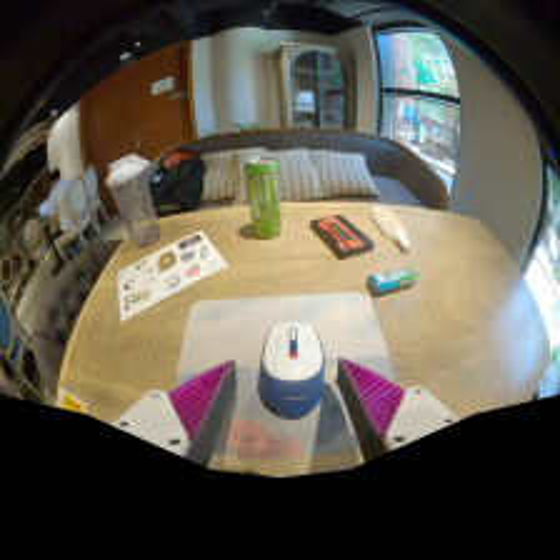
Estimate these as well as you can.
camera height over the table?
The camera is at 24.2 cm.
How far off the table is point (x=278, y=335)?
It's 4.3 cm up.
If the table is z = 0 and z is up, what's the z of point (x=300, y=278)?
Its height is 0.0 cm.
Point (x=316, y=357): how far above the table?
Its height is 4.8 cm.
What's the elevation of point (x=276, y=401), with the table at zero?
Its height is 2.7 cm.
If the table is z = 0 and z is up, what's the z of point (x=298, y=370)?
Its height is 4.9 cm.
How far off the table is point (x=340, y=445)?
It's 0.0 cm up.
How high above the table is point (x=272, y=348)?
It's 4.5 cm up.
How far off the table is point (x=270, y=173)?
It's 13.1 cm up.
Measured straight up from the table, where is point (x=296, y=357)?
It's 4.8 cm up.
